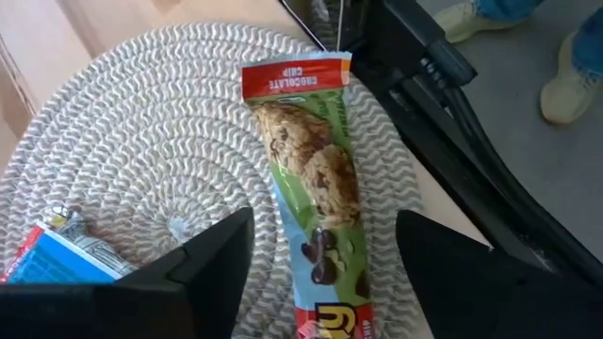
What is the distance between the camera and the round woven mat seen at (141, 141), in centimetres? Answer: roughly 14.1cm
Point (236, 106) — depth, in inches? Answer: roughly 5.4in
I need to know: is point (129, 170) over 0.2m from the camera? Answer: no
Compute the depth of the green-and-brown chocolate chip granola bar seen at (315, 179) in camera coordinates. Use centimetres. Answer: roughly 10.7cm
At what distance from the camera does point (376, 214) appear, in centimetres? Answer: roughly 12.3cm
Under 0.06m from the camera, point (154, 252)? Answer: no
